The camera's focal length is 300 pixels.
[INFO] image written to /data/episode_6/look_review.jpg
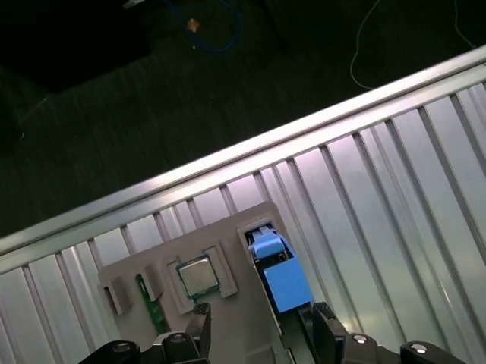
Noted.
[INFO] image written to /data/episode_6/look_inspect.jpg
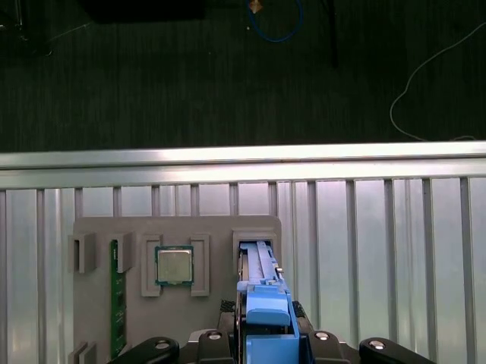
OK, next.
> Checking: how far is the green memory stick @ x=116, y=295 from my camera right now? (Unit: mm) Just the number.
275
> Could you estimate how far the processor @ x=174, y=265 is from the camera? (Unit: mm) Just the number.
282
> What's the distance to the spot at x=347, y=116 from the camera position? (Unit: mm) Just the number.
1137
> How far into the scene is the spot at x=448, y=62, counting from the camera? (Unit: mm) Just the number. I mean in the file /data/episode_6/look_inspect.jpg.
1154
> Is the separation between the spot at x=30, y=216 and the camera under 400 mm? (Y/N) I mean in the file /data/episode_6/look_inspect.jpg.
Y
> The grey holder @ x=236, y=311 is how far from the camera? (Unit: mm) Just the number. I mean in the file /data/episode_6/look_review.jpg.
317
